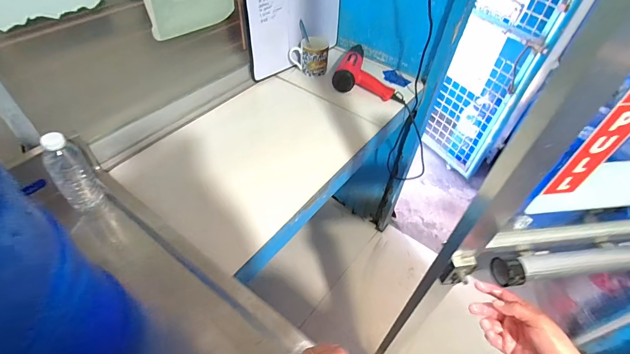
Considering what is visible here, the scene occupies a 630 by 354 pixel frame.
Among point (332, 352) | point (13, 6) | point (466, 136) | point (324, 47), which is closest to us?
point (332, 352)

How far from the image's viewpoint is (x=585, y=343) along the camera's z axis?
51.66 inches

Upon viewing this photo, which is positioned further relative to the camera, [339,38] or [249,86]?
[339,38]

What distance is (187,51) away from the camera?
1.026 metres

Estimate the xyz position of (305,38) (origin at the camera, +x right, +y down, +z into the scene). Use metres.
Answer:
(-0.031, -0.448, 1.052)

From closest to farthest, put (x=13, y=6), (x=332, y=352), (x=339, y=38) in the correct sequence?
(x=332, y=352), (x=13, y=6), (x=339, y=38)

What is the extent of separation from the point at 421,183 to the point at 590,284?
91.6 cm

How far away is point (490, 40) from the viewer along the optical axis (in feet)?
4.989

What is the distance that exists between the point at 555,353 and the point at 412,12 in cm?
94.1

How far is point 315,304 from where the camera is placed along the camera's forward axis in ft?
4.630

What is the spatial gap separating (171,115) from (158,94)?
0.183 meters

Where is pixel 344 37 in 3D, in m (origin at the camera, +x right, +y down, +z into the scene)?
(0.107, -0.508, 1.190)

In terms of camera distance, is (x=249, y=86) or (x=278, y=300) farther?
(x=278, y=300)

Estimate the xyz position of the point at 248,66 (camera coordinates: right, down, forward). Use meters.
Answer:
(-0.204, -0.338, 1.000)

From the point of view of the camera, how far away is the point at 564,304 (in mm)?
1354

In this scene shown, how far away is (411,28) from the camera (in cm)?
103.2

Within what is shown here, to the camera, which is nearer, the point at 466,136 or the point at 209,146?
the point at 209,146

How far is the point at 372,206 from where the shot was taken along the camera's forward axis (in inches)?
64.09

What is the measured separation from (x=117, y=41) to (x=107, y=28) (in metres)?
0.037

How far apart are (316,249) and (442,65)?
3.157 feet

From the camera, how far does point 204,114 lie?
36.61 inches

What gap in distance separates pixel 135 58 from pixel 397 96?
767mm

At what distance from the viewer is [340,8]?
1133 mm
